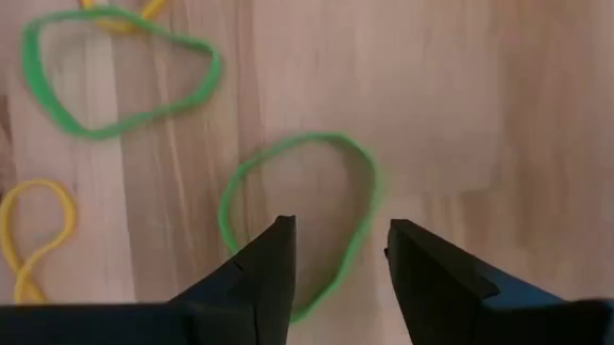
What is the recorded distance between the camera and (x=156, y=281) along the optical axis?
0.122 m

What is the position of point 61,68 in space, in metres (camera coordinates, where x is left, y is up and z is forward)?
(0.088, 0.037, 0.124)

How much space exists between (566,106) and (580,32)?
0.073 ft

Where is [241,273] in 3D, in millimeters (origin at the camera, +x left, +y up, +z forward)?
(13, -20, 69)

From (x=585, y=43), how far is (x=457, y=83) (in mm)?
39

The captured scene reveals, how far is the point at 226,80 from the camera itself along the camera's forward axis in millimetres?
116

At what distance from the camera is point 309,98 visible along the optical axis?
113 millimetres

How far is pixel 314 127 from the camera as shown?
11.3cm

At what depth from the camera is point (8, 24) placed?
12.7cm

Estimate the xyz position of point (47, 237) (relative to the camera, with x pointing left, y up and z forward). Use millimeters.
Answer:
(95, -24, 128)

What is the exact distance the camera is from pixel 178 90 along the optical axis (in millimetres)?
119

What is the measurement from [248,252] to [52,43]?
111 millimetres

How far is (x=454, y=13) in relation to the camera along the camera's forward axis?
0.346 ft

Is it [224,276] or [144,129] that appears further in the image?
[144,129]

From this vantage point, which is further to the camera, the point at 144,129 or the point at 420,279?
the point at 144,129

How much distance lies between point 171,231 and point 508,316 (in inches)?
4.10

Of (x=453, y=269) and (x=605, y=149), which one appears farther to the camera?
(x=605, y=149)

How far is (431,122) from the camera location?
108mm

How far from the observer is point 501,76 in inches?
4.11

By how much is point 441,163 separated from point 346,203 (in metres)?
0.032
